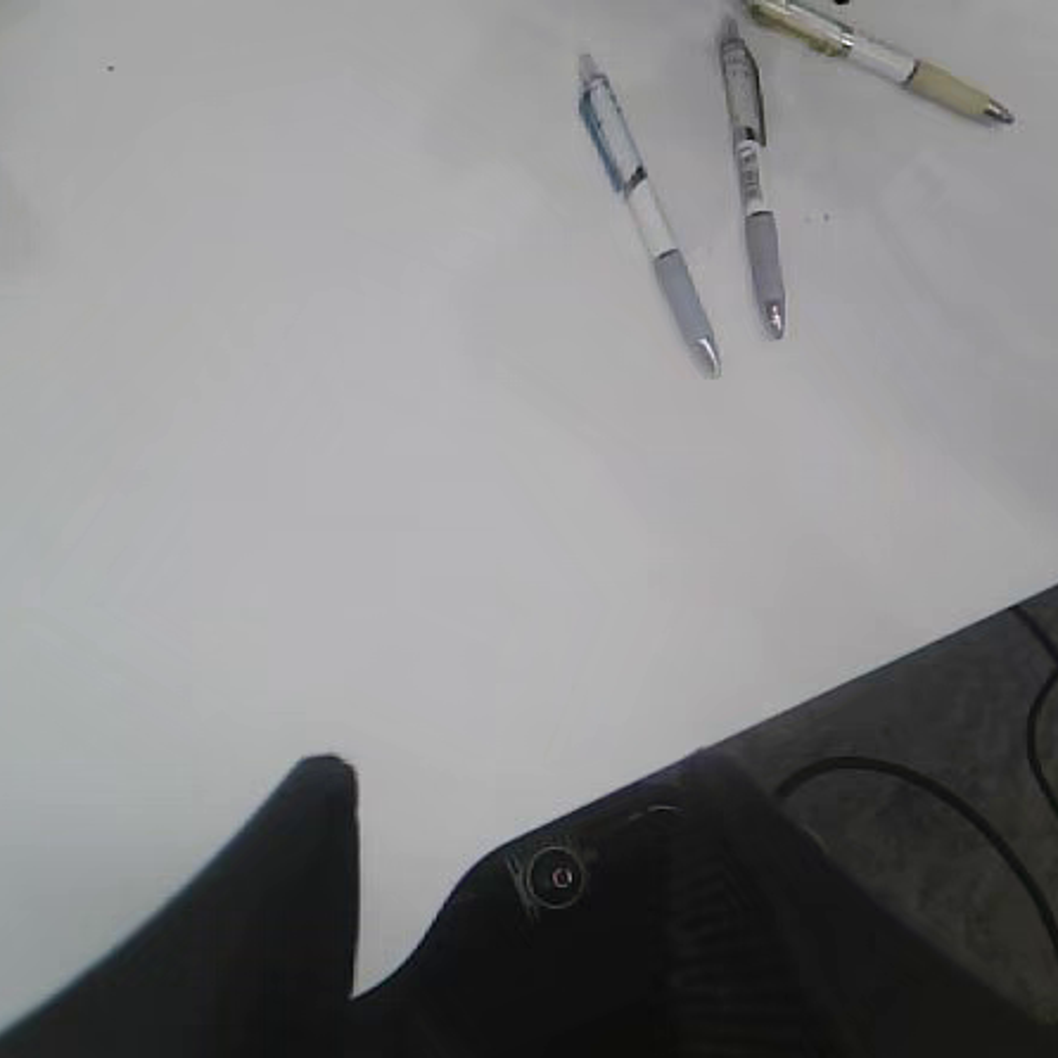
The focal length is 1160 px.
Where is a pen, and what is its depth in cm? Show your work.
Pixel: (603, 119)
Endpoints: (579, 62), (714, 376)
Size in pixels = √((714 - 579)² + (376 - 62)²) = 342 px
Physical size ≈ 14.7 cm
Distance from the camera = focal length × physical size / size in pixels = 1160 × 14.7 / 342 = 49.9 cm
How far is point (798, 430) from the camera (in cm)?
47.9
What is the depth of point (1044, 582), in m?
0.487
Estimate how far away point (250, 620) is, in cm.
41.2
